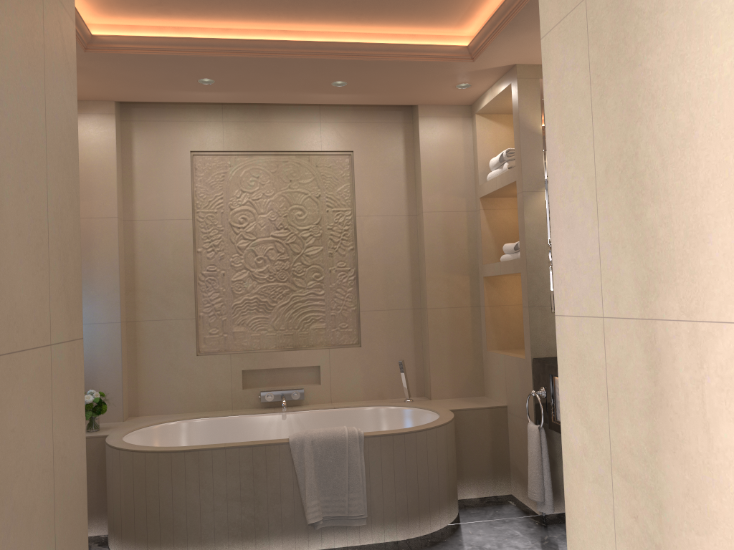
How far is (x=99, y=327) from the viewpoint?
151 inches

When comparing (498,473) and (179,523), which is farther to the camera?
(498,473)

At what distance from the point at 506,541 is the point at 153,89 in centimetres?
314

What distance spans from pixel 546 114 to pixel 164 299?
3.15 meters

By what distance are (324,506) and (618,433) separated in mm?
2161

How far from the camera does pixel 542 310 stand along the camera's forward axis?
138 inches

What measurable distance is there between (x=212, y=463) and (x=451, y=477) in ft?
4.20

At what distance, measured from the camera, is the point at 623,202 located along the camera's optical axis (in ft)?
3.79

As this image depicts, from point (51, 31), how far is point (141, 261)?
306 centimetres

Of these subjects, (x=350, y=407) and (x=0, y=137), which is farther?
(x=350, y=407)

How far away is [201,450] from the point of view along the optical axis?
3035 mm

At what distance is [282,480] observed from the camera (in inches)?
122

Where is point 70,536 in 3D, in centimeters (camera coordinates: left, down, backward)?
(53, 47, -113)

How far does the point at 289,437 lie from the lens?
312 cm

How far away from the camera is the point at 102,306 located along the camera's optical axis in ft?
12.6

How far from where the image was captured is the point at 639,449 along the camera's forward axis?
1.13 meters

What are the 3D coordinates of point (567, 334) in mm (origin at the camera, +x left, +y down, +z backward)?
(-436, 130, -1383)

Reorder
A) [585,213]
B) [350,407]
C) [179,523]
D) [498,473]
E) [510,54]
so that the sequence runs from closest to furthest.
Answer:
1. [585,213]
2. [179,523]
3. [510,54]
4. [498,473]
5. [350,407]

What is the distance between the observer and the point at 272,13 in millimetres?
3147

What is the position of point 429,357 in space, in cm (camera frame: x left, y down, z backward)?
(-41, 54, -418)

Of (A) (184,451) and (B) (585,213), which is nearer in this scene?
(B) (585,213)

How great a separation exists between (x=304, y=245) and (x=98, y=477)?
1.84m

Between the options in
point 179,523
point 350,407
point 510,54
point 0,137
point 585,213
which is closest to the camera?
point 0,137
